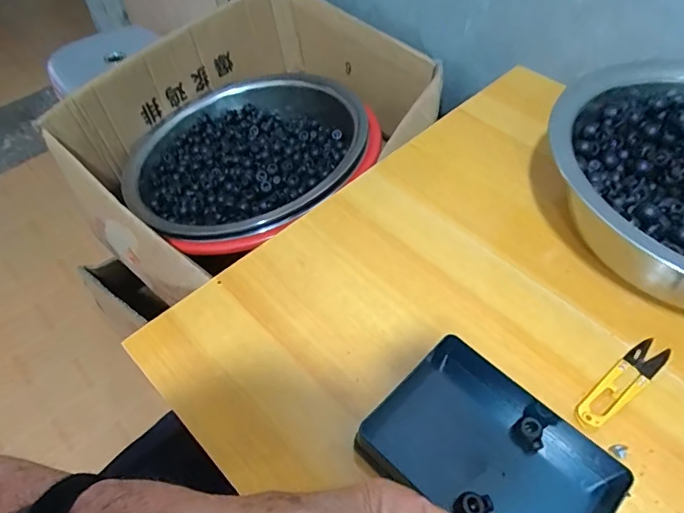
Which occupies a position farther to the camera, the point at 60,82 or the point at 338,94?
the point at 60,82

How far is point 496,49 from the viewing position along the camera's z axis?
0.661 metres

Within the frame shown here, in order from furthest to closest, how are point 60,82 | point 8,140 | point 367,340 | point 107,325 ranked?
point 8,140 → point 60,82 → point 107,325 → point 367,340

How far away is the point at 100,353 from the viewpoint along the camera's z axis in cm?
89.6

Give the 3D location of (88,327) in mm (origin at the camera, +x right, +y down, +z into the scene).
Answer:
(-497, 140, 934)

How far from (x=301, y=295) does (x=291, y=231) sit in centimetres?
7.2

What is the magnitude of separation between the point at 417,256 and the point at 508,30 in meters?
0.366

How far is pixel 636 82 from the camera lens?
0.472 metres

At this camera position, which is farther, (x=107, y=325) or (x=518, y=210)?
(x=107, y=325)

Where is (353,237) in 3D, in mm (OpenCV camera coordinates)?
(11, -18, 465)

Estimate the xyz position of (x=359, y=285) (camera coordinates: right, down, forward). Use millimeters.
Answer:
(15, 26, 439)

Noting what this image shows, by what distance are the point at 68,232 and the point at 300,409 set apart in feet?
3.141

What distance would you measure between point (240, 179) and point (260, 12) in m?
0.314

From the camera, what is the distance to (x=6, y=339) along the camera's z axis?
3.047 ft

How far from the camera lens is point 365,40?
735mm

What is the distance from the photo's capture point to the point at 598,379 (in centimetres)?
38.6

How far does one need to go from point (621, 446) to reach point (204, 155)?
0.598m

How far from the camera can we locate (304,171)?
627 millimetres

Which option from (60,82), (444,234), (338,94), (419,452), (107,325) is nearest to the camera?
(419,452)

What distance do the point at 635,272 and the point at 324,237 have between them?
292 mm

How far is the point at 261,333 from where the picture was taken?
404mm

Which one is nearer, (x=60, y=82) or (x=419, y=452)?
(x=419, y=452)

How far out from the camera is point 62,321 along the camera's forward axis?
0.943m
